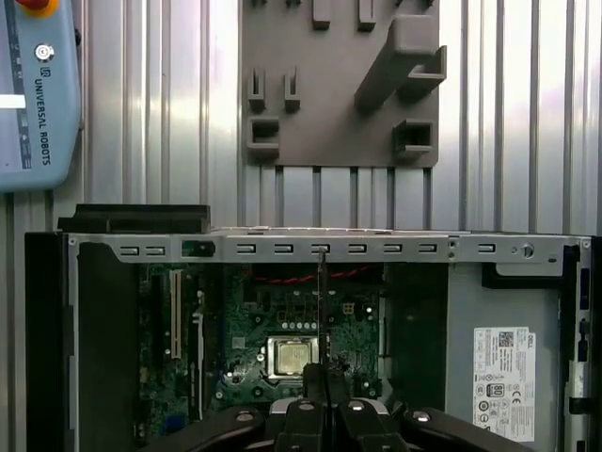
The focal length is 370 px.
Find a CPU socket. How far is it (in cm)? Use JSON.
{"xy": [289, 352], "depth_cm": 37.6}
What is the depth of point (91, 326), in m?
0.253
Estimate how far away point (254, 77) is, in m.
0.369
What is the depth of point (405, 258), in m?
0.228
